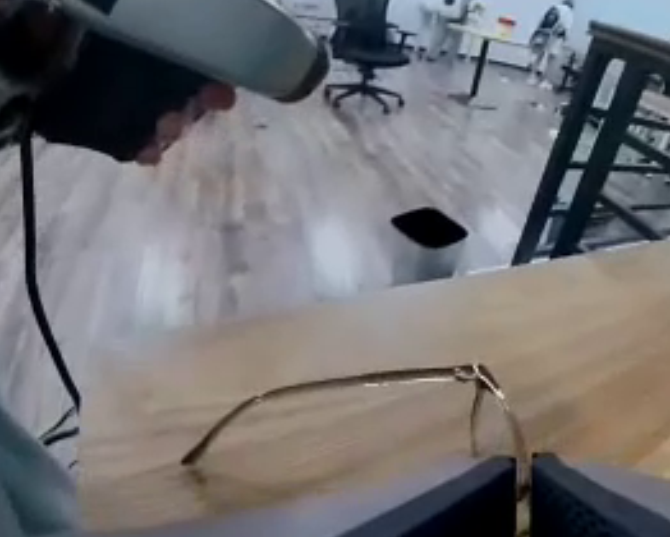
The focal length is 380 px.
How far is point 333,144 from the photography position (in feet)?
8.146

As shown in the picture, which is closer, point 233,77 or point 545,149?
point 233,77

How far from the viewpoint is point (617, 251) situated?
337mm

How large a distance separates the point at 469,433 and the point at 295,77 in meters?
0.186

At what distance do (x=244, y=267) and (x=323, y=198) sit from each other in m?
0.600

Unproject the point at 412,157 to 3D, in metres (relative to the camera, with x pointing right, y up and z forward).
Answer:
(0.457, 0.706, 2.407)

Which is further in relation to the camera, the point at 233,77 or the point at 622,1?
the point at 622,1

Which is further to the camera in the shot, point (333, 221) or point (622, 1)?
point (622, 1)

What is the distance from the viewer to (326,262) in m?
1.579

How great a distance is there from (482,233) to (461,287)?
62.93 inches

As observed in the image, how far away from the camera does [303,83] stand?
120mm

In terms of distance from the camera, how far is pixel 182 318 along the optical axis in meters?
1.346

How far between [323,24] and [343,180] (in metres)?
4.074

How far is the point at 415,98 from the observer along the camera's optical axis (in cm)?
347.4

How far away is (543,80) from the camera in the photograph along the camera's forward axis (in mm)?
4587

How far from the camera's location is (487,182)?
2.212 m

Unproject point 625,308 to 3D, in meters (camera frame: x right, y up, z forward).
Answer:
(0.243, -0.037, 0.266)

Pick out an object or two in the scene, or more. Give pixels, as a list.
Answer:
- thin gold wire-rimmed glasses (326, 379)
